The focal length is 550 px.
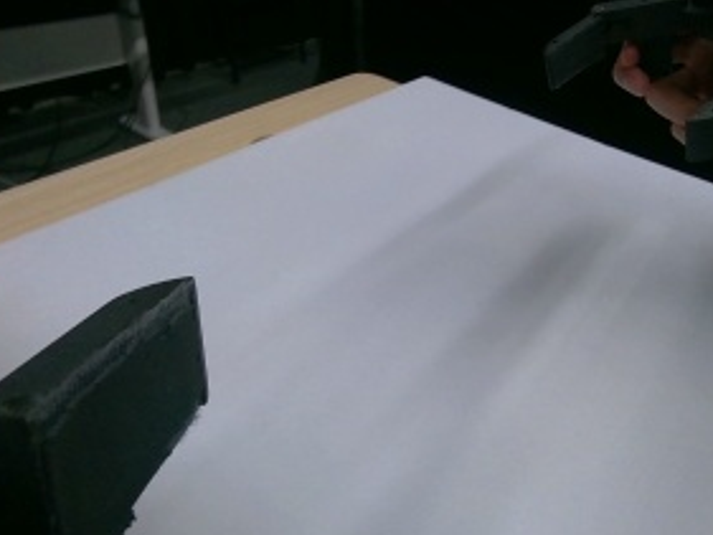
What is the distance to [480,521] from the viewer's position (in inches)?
10.29

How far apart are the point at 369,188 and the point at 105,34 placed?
1.56 metres

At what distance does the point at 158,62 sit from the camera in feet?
7.57

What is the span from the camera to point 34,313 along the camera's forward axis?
0.35 m

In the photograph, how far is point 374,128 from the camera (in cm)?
57.4

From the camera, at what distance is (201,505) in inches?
10.39

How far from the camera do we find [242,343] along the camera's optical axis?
341mm

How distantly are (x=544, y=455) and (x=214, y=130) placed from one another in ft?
1.53

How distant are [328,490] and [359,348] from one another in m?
0.09

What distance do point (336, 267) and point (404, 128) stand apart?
24.2 centimetres

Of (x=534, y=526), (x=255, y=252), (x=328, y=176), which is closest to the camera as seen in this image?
(x=534, y=526)

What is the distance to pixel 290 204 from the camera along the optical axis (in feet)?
1.50

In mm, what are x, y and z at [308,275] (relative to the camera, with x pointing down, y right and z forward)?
(5, -32, 393)

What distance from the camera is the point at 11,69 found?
5.193ft

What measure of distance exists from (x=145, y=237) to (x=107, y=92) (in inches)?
80.21

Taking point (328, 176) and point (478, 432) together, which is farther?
point (328, 176)

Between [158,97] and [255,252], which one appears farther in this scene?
[158,97]

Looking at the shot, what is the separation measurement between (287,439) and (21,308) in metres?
0.19

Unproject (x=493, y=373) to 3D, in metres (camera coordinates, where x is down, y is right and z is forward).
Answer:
(0.065, 0.084, 0.331)

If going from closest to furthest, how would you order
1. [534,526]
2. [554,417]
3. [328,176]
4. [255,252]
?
1. [534,526]
2. [554,417]
3. [255,252]
4. [328,176]

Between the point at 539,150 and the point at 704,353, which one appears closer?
the point at 704,353

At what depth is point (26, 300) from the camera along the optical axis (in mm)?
360

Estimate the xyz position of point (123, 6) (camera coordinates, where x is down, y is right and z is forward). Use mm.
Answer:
(-761, -672, 1674)
